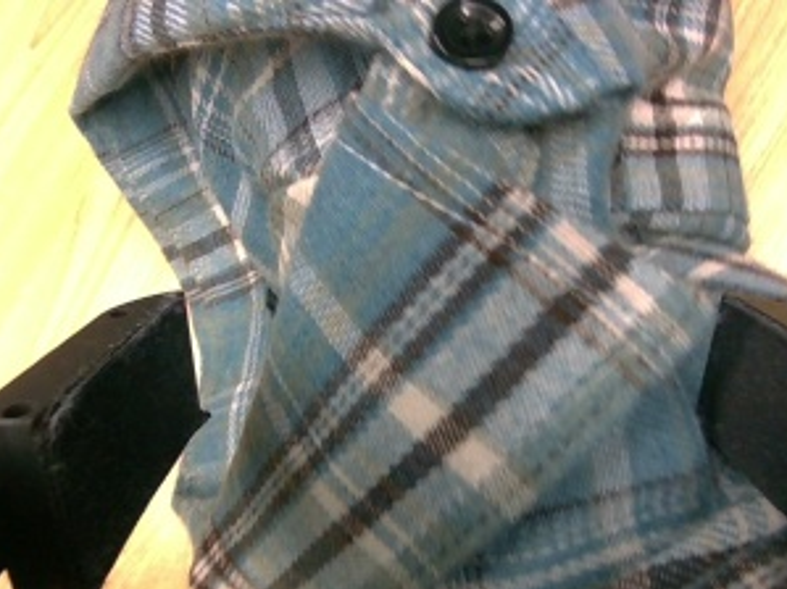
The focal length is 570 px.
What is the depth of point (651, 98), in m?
0.13
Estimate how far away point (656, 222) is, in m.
0.13
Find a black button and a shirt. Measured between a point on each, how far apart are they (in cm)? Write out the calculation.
Black button: pixel (472, 30), depth ≈ 7.2 cm
Shirt: pixel (435, 264), depth ≈ 6.9 cm
Difference across the image ≈ 3.0 cm
Depth difference = 7.2 - 6.9 = 0.3 cm
Total distance = √(difference across the image² + depth difference²) = √(3.0² + 0.3²) = 3.0 cm
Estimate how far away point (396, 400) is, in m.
0.07
